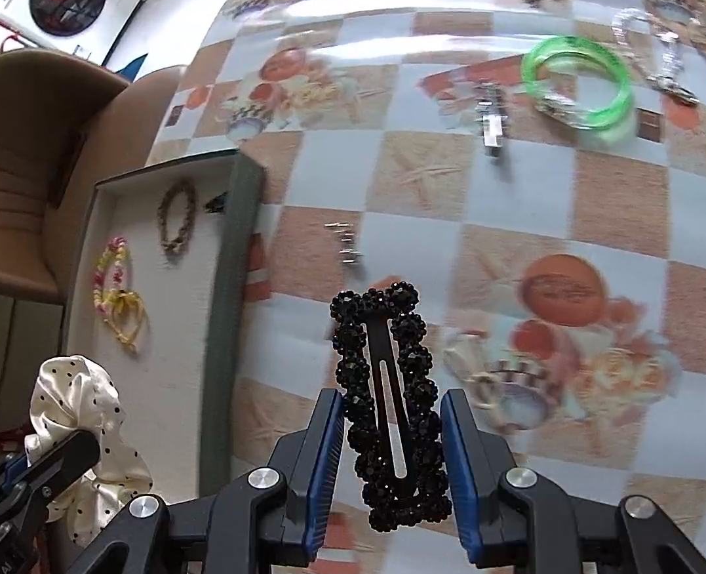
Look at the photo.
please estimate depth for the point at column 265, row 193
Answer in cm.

30

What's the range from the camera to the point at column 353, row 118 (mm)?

287

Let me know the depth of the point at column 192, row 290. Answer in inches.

12

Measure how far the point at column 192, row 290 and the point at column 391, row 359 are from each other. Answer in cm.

24

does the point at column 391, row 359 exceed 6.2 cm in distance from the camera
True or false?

True

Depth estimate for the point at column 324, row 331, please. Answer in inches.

10

